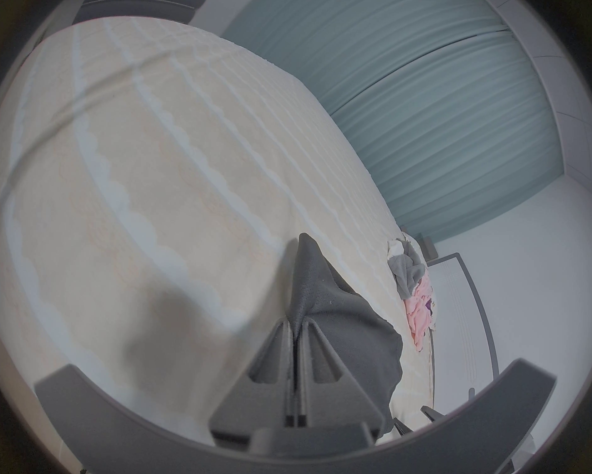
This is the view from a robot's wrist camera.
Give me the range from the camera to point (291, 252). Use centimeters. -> About 16.7 cm from the camera.
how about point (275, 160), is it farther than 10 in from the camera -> No
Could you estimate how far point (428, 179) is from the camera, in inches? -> Its depth is about 46.7 in.
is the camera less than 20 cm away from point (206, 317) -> Yes
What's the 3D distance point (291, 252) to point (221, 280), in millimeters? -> About 78 mm, straight-line.
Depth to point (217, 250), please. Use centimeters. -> I'd estimate 11.1 cm.
